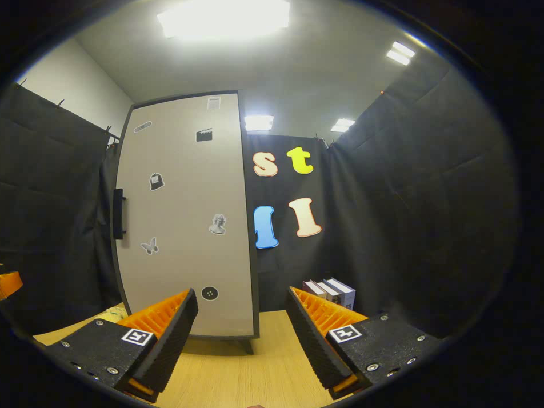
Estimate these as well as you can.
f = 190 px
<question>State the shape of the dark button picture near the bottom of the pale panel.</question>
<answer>It is round.</answer>
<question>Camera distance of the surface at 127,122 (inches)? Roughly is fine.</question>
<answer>16 inches</answer>
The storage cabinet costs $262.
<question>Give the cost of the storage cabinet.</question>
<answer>$262</answer>
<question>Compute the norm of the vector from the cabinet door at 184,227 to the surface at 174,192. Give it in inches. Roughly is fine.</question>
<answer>4 inches</answer>
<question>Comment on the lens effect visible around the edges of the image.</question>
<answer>Fisheye distortion with dark, vignetted corners.</answer>
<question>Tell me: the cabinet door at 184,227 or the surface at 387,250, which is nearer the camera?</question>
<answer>The cabinet door at 184,227</answer>
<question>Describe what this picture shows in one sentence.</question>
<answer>A fisheye view past two black and orange gripper fingers shows a pale cabinet-like panel with stickers on a wooden surface, with black curtains, colourful letters and a few books or binders behind it.</answer>
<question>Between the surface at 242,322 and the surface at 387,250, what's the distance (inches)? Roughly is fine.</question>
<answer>26 inches</answer>
